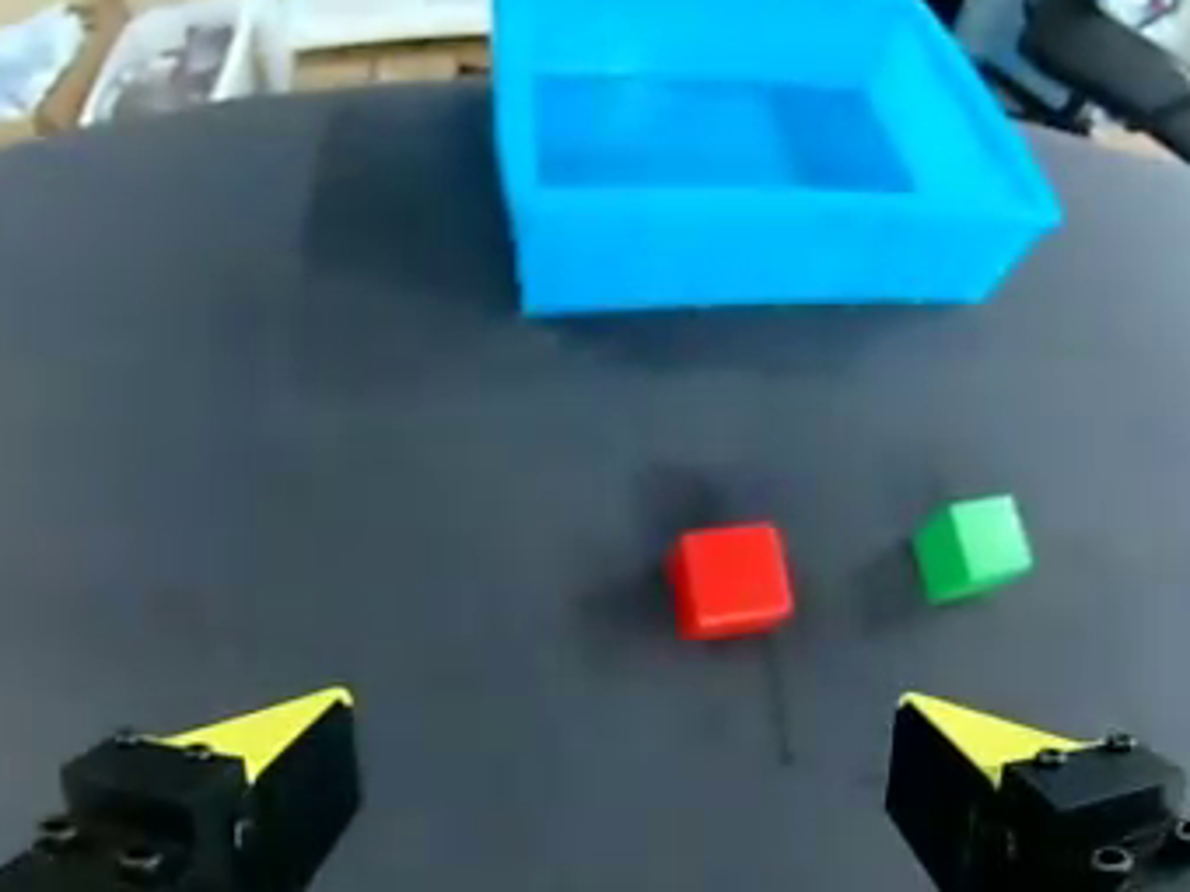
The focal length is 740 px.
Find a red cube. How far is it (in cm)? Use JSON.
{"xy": [726, 578], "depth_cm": 22.4}
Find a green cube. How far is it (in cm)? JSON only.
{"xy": [978, 543], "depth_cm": 24.1}
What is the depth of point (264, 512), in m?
0.24
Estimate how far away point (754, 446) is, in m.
0.28
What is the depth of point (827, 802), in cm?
22.2
